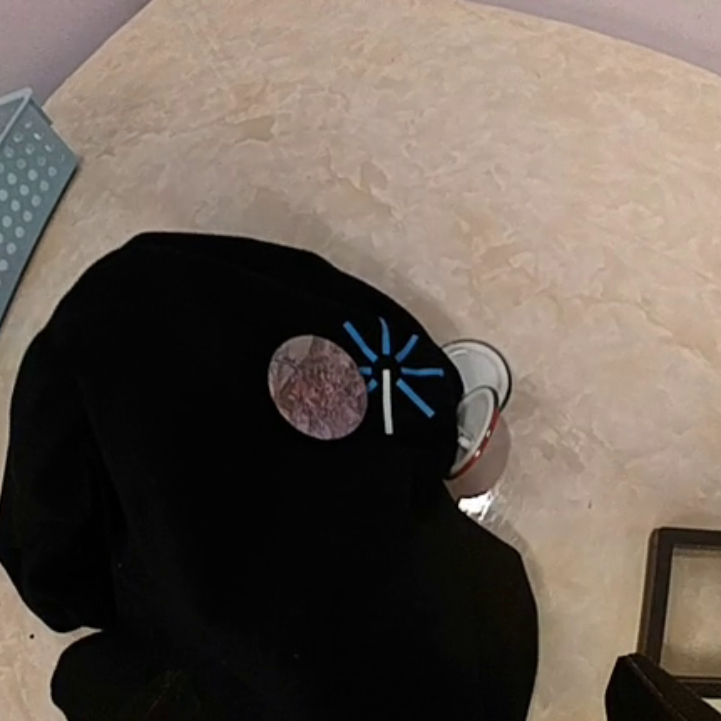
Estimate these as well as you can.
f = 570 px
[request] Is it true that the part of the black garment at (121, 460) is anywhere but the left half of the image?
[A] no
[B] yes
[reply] A
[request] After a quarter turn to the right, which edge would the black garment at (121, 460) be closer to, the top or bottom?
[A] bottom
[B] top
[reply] B
